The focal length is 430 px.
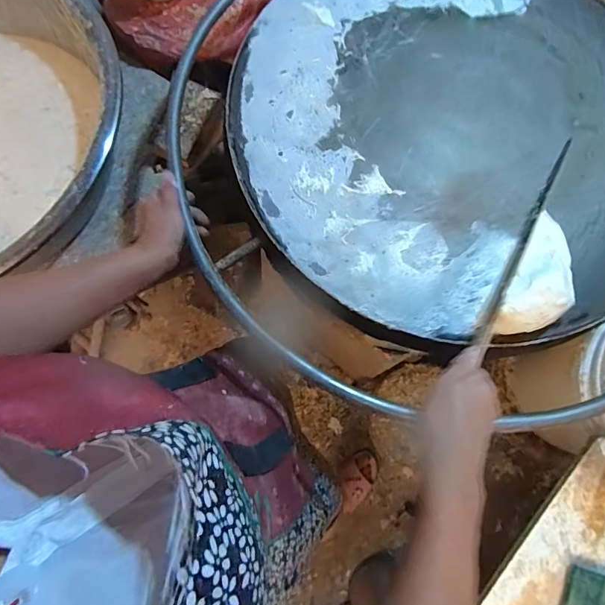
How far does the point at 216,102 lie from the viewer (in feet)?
2.47

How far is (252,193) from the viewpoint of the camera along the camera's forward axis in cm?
53.2

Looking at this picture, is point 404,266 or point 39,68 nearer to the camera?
point 404,266

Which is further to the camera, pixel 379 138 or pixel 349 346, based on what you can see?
pixel 349 346

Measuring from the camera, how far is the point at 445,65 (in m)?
0.56

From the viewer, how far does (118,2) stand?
745mm

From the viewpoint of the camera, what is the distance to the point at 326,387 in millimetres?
517

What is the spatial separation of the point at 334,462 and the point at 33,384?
1100 mm

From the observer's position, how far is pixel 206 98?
74.9cm

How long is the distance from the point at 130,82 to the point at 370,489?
1.18m

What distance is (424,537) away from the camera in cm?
33.8

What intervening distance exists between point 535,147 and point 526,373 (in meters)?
0.61

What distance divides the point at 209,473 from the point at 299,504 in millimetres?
370

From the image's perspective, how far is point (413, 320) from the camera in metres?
0.50

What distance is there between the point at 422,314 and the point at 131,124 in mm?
649

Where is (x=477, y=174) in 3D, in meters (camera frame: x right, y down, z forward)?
(0.231, -0.170, 0.529)

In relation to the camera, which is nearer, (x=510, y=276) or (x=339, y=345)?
(x=510, y=276)

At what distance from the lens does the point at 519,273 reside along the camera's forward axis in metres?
0.47

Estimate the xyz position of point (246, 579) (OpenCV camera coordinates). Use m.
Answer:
(-0.029, 0.146, 0.253)

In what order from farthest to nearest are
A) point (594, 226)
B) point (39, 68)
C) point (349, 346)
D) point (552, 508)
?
point (349, 346), point (39, 68), point (552, 508), point (594, 226)

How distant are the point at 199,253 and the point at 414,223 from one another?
27.3 cm

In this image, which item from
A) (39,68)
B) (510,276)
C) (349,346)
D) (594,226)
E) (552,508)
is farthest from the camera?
(349,346)

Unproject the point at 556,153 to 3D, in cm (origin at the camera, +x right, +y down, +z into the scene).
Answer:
(33.9, -20.1, 52.9)
